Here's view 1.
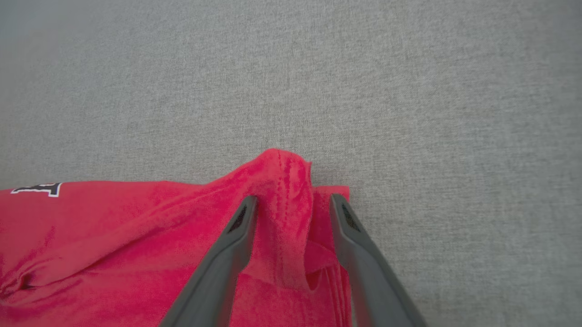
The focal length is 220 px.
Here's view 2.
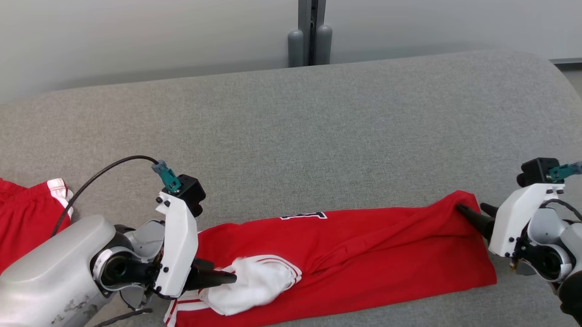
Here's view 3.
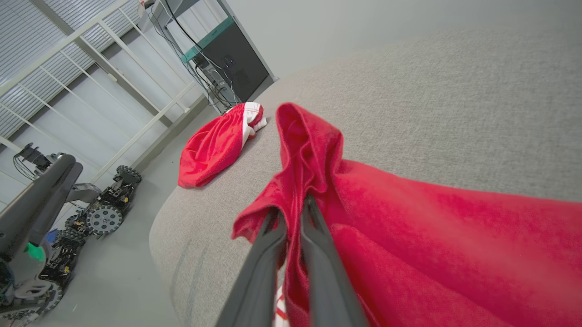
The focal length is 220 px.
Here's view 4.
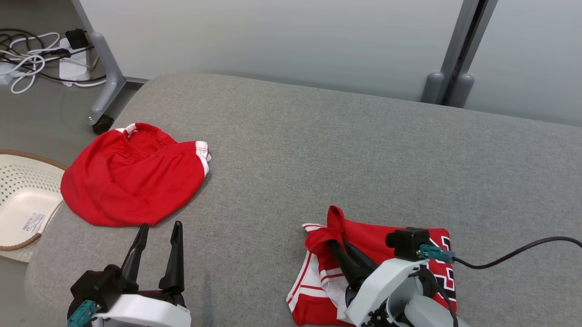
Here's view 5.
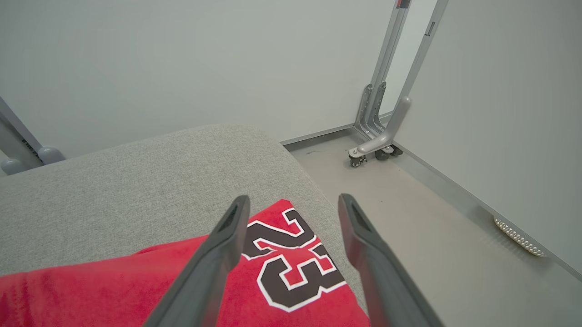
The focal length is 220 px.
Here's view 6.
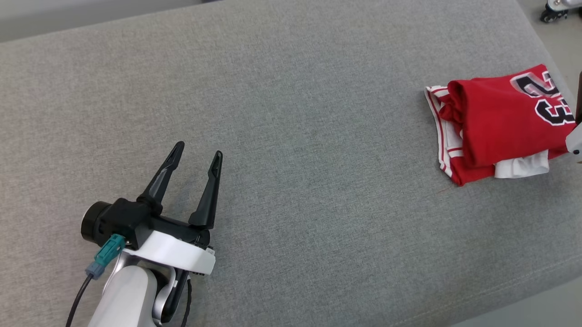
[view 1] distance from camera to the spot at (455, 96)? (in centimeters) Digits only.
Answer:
12.0
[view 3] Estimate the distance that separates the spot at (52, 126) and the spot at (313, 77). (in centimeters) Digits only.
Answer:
247.0
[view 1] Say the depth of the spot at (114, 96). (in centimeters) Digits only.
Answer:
19.2
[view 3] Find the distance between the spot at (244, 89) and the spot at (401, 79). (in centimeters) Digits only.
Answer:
181.5
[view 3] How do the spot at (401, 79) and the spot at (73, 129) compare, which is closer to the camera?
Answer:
spot at (401, 79)
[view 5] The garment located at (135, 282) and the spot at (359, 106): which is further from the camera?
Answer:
spot at (359, 106)
